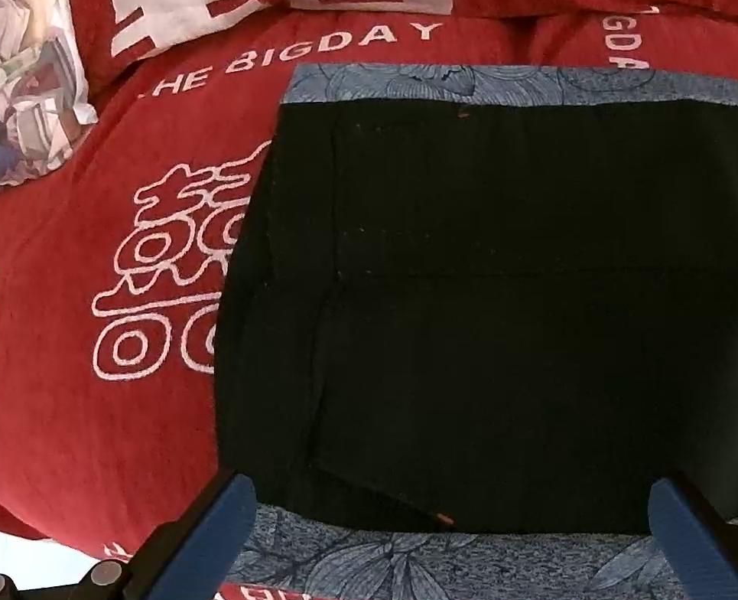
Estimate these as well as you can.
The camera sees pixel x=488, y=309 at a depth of 240 millimeters.
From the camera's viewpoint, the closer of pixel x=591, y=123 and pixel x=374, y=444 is pixel x=374, y=444.
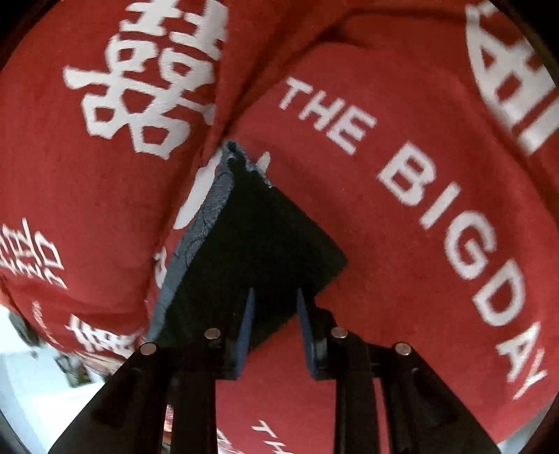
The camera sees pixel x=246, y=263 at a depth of 158 millimeters.
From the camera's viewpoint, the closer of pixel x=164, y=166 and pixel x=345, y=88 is pixel x=345, y=88.
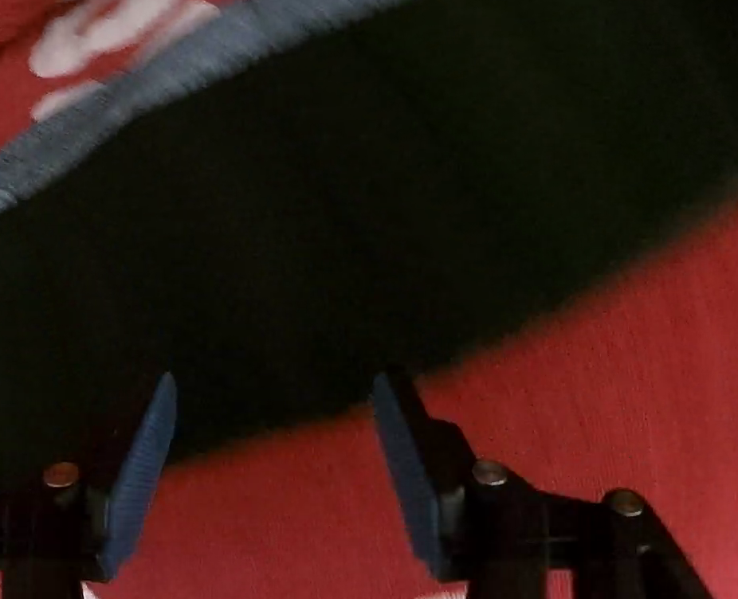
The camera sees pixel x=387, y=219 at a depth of 166 millimeters.
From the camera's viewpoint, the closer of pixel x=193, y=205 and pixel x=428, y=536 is pixel x=428, y=536.
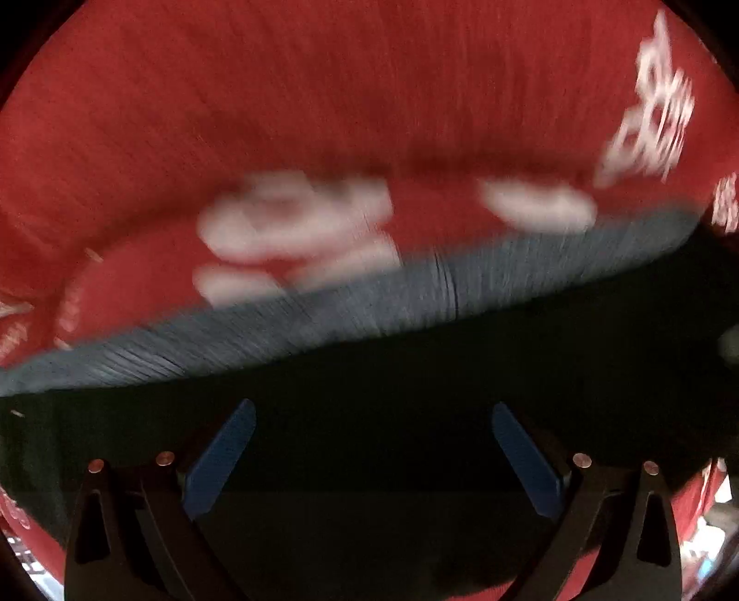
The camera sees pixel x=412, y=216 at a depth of 161 millimeters.
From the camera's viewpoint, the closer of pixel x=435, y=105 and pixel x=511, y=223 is pixel x=435, y=105.
